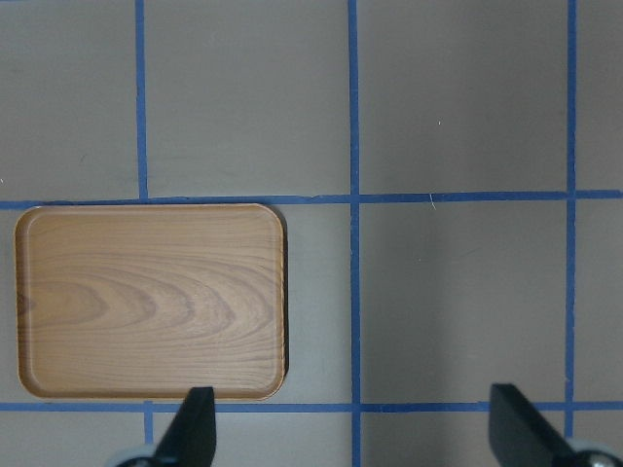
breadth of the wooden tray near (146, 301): 12 inches
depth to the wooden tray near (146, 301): 21 inches
